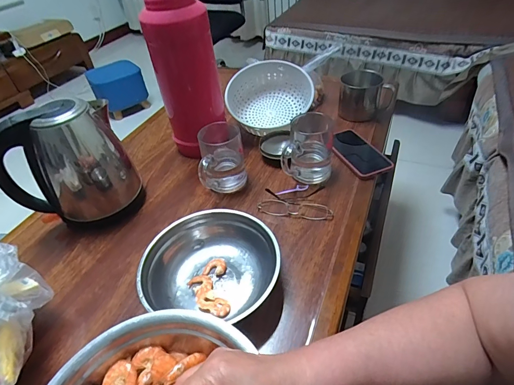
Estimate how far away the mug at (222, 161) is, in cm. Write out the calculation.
Endpoints: (222, 121), (222, 193)
True size ≈ 14.1 cm
Size in pixels = 193 − 121 = 72 px
Focal length ≈ 330 px
Depth = focal length × true size / size in pixels = 330 × 14.1 / 72 = 64.6 cm
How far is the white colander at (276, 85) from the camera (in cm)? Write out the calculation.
Endpoints: (230, 78), (337, 52)
True size ≈ 27.6 cm
Size in pixels = √((337 − 230)² + (78 − 52)²) = 110 px
Depth = focal length × true size / size in pixels = 330 × 27.6 / 110 = 82.8 cm
